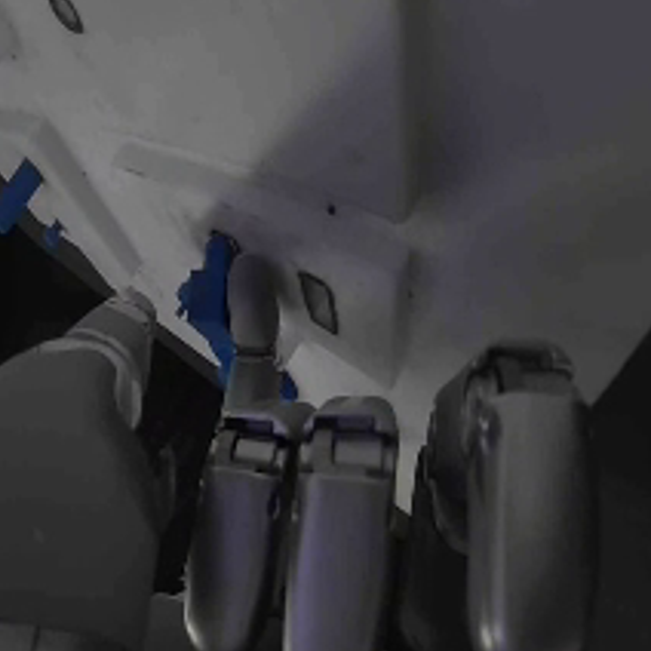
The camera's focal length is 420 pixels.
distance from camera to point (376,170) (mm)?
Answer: 78 mm
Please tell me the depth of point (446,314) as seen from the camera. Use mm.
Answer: 110 mm
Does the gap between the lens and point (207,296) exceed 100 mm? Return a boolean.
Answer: true
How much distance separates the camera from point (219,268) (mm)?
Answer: 133 mm
